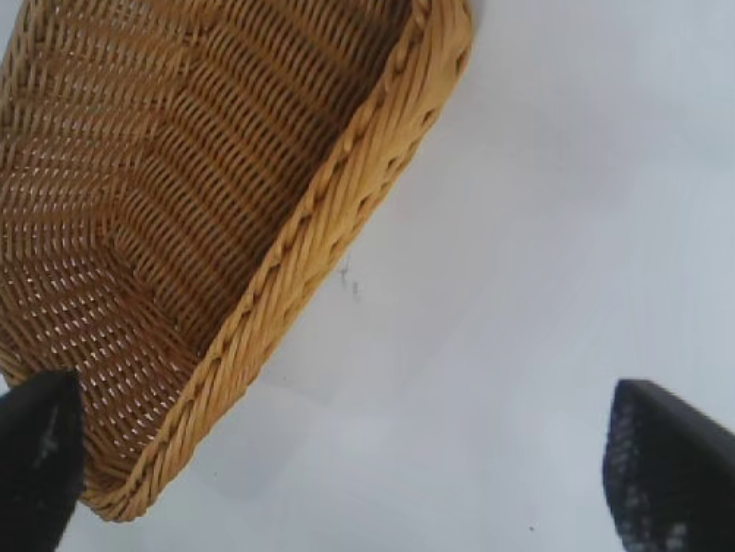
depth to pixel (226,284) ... 36.2 cm
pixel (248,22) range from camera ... 33.7 cm
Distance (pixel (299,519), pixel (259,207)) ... 14.6 cm
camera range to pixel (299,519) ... 35.7 cm
